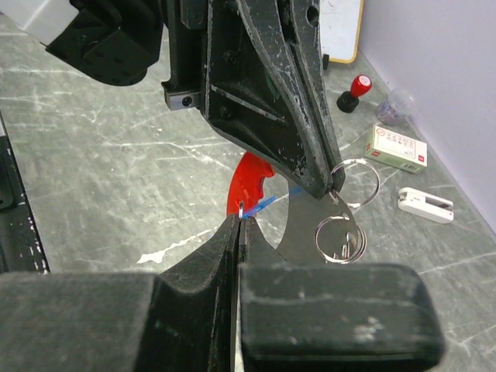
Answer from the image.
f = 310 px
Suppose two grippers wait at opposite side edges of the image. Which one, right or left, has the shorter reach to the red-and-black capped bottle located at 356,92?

right

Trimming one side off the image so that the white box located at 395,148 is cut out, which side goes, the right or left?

right

